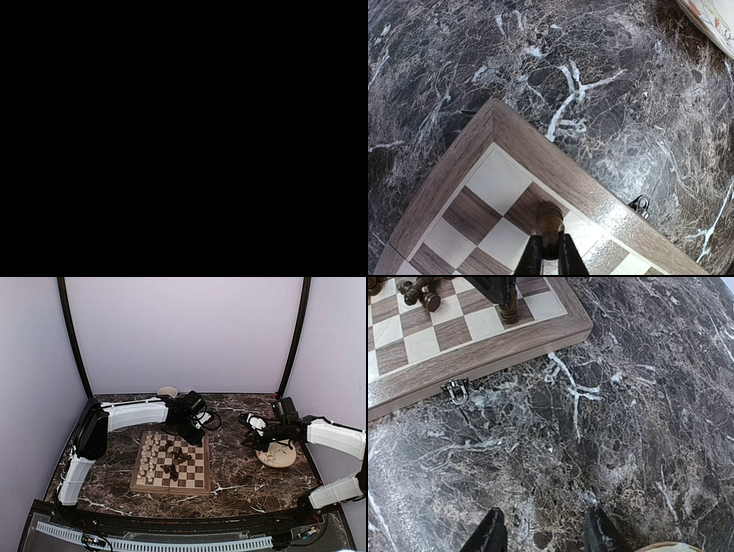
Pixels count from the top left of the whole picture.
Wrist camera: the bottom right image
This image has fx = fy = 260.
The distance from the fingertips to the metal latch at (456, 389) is 15.5 cm.
